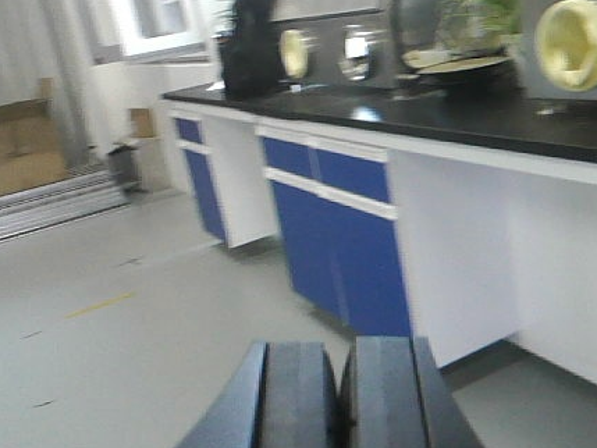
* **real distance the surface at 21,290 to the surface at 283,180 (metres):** 1.69
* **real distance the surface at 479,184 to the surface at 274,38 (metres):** 0.96
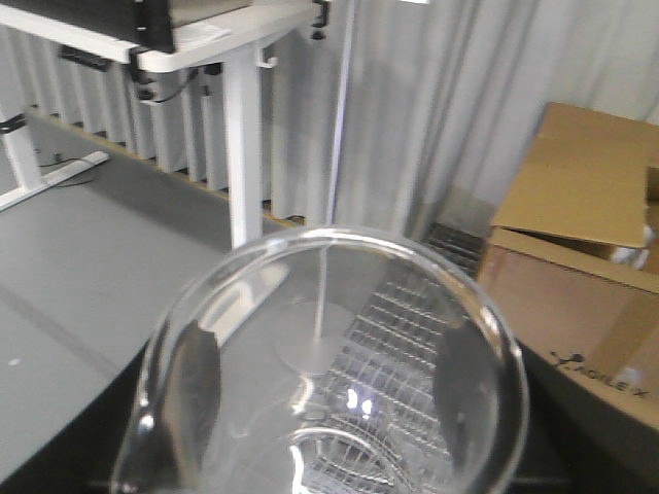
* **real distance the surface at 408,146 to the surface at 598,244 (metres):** 0.71
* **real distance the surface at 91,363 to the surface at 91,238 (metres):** 0.56
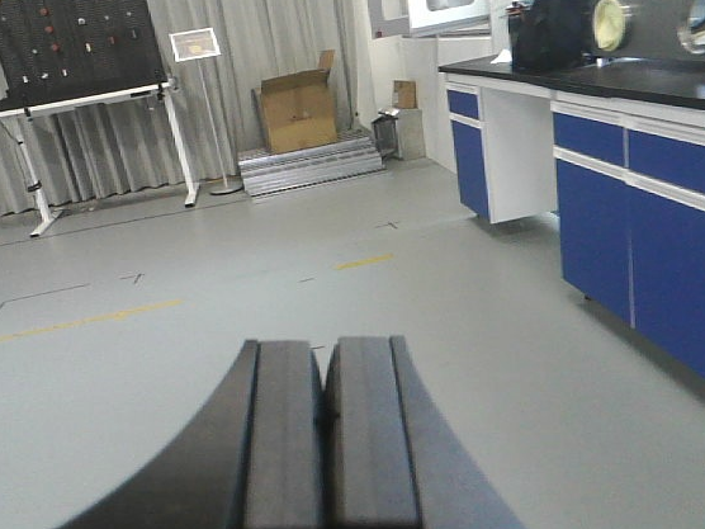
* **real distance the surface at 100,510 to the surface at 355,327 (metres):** 2.14
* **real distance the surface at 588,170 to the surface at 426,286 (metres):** 0.82
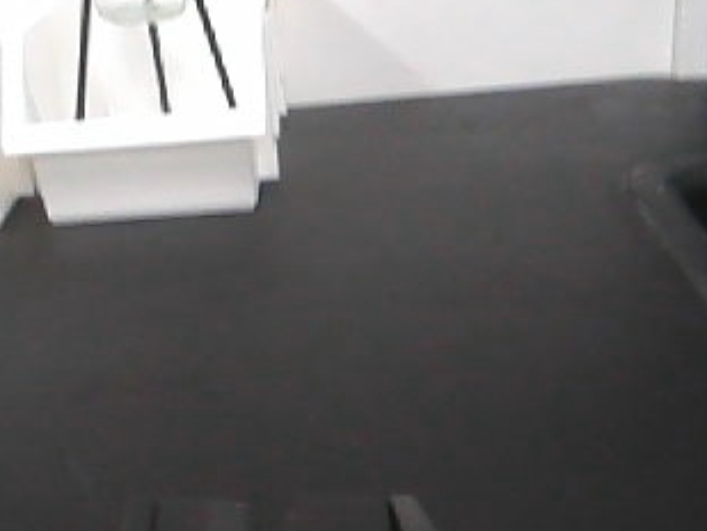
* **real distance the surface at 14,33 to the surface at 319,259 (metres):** 0.23
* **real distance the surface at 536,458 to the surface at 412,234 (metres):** 0.22
